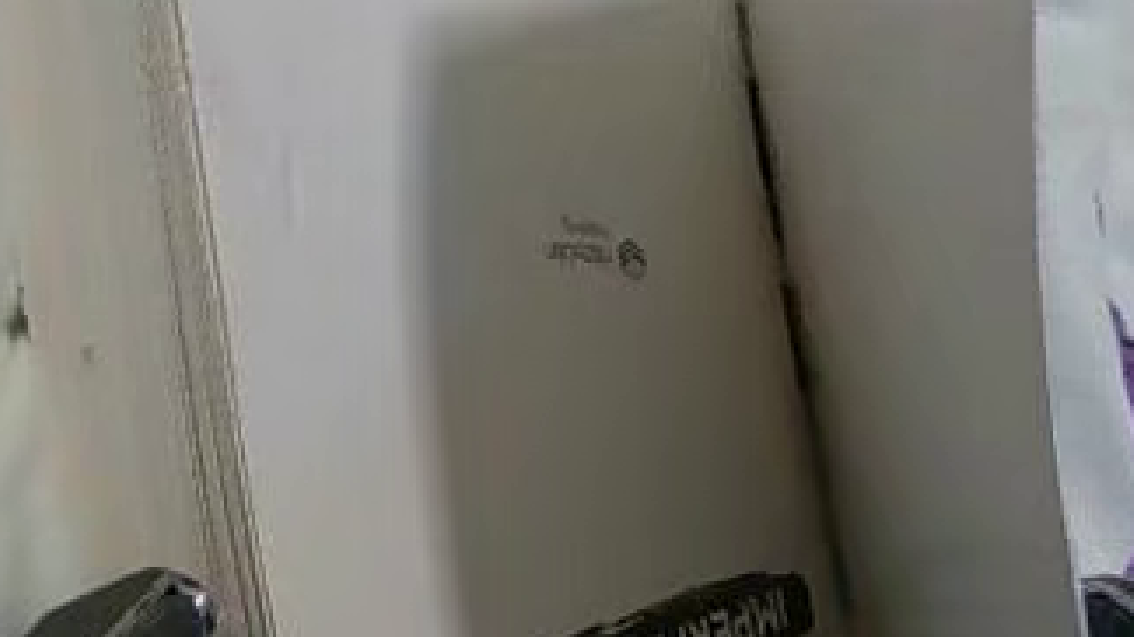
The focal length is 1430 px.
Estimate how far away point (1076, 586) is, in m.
0.096
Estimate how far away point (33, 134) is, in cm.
10.5
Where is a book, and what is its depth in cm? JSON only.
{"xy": [533, 292], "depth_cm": 12.6}
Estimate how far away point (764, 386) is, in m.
0.143
